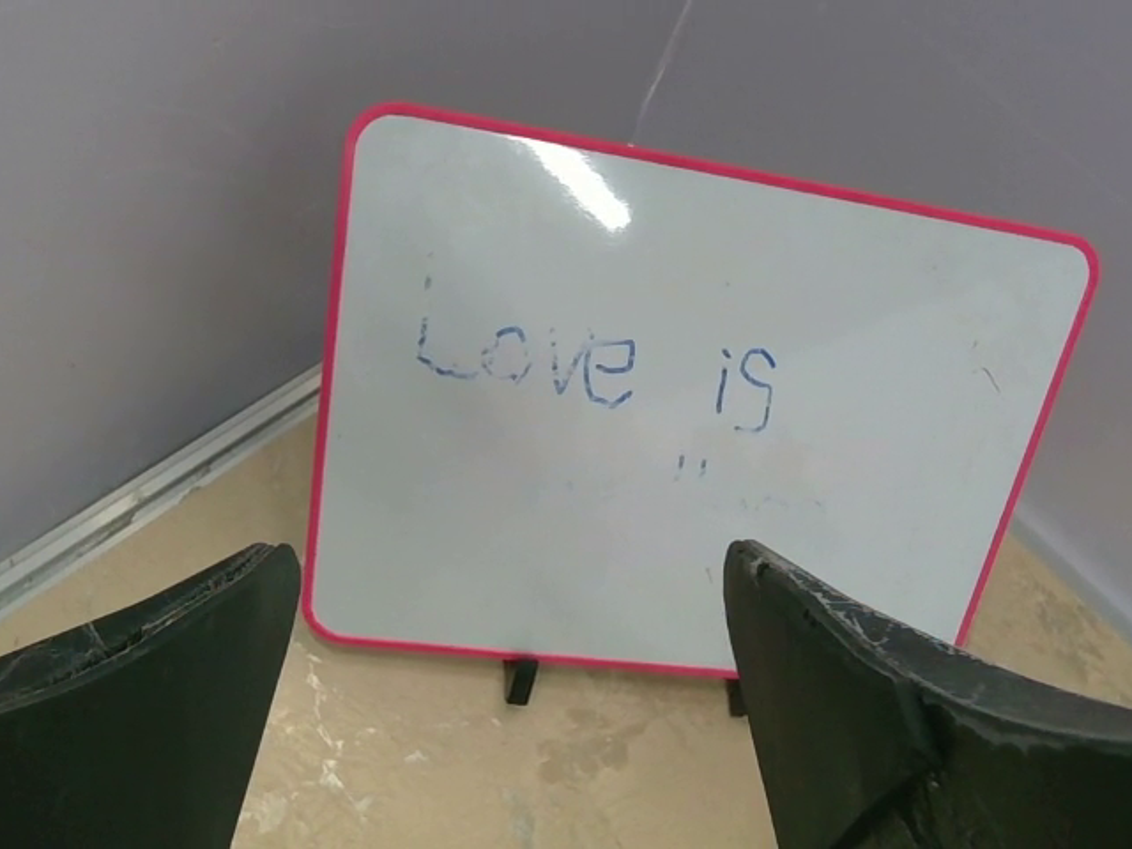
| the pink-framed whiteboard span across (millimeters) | 293 |
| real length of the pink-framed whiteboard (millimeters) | 412 |
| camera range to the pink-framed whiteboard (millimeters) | 416 |
